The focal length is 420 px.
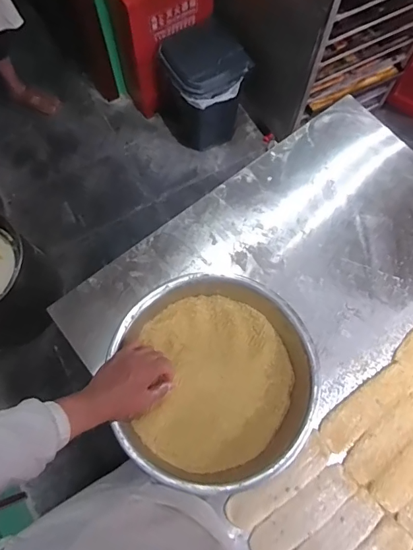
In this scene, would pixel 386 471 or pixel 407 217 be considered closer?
pixel 386 471

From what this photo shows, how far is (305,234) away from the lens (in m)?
0.849

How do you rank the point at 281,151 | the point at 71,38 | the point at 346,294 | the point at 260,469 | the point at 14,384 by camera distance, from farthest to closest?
the point at 71,38 > the point at 14,384 > the point at 281,151 > the point at 346,294 > the point at 260,469

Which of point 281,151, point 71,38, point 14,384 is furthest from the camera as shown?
point 71,38

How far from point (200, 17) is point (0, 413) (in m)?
1.598

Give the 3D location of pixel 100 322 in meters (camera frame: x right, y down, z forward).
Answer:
(-0.198, 0.088, 0.787)

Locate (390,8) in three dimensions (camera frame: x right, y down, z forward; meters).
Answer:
(0.566, -0.820, 1.294)

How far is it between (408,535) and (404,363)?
0.900ft

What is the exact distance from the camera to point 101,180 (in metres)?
1.849

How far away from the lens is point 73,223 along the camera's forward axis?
1741mm

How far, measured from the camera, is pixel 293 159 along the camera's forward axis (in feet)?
2.972

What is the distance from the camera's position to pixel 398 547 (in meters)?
0.664

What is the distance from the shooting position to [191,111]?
1.739m

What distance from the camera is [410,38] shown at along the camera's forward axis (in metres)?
1.489

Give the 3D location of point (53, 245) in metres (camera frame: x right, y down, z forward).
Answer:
(-0.616, -0.118, 1.686)

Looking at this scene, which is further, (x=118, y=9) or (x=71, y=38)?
(x=71, y=38)

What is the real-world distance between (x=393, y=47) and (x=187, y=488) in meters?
1.594

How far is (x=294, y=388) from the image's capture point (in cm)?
70.7

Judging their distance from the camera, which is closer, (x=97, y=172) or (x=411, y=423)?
(x=411, y=423)

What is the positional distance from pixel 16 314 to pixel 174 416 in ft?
3.570

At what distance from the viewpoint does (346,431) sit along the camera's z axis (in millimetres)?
722

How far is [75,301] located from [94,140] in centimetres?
130.5

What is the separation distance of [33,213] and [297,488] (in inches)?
60.00
